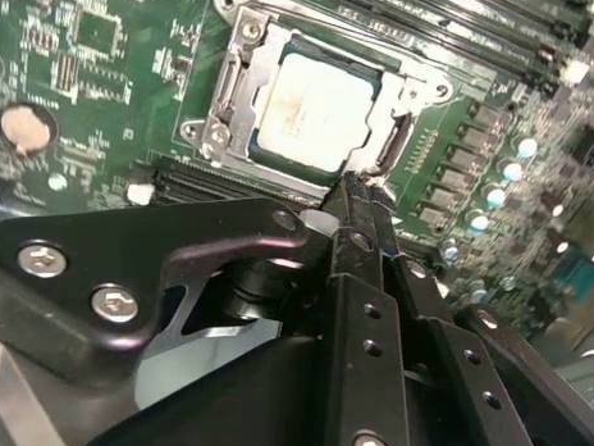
If I drew a straight line from the spot at pixel (28, 127) to the spot at pixel (478, 431), how long would it be (centimeters)? A rough figure will do. Digits only. Answer: 22
Of the spot at pixel (163, 186) and the spot at pixel (434, 368), which sits deeper in the scene? Answer: spot at pixel (163, 186)
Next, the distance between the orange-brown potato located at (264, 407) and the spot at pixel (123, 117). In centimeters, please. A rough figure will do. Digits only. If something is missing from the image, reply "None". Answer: None
Do you have the silvery cpu cover in sight? Answer: yes
